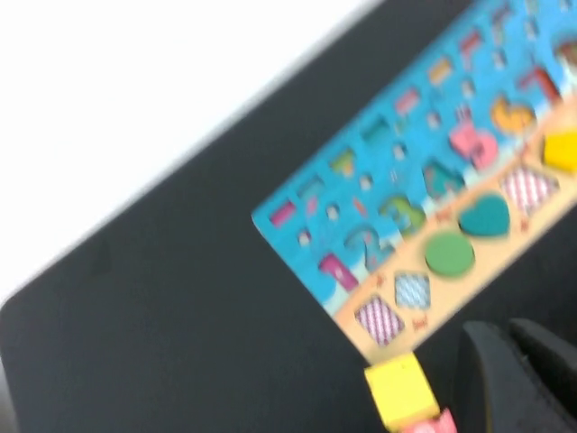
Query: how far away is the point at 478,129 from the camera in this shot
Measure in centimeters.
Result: I'd estimate 47.3 cm.
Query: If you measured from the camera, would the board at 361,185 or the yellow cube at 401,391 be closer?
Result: That's the yellow cube.
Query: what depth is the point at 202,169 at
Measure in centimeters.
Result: The point at 202,169 sits about 57.1 cm away.
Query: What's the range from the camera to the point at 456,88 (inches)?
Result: 19.8 in or so.
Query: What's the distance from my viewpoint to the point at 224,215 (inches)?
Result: I'd say 20.9 in.
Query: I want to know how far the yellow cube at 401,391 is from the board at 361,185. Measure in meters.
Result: Close to 0.196 m.
